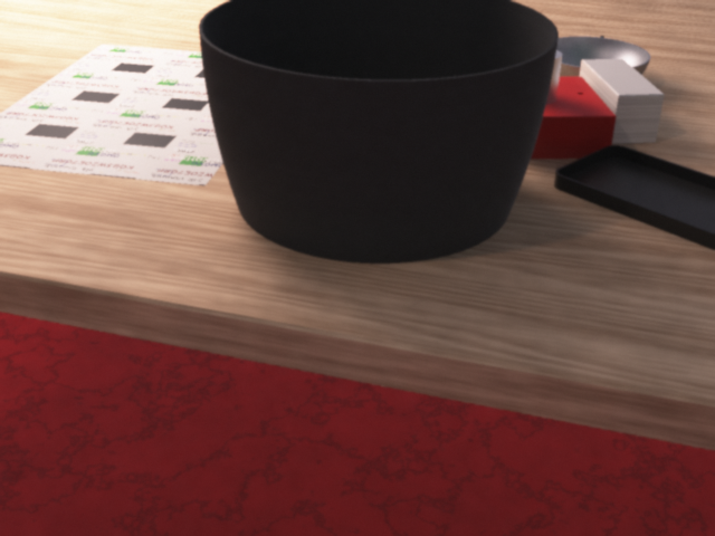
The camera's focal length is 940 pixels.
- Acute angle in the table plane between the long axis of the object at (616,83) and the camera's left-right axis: 84°
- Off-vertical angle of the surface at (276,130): 6°
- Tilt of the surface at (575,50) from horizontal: 61°
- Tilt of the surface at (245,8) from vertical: 2°
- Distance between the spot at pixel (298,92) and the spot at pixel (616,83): 339 millimetres
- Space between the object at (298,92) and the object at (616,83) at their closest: 109 millimetres
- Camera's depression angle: 30°
